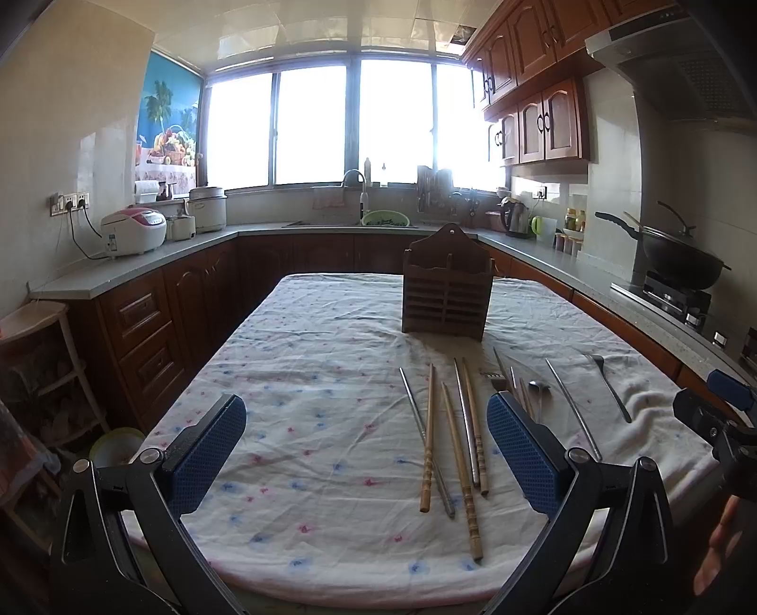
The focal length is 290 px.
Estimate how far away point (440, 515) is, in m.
0.183
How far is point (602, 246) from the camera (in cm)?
86.7
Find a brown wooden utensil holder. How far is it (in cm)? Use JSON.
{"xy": [448, 272], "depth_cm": 44.4}
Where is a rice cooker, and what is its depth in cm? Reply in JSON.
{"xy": [206, 204], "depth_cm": 155.8}
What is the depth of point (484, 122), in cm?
180.1
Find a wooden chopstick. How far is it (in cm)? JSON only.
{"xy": [429, 413], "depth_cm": 29.4}
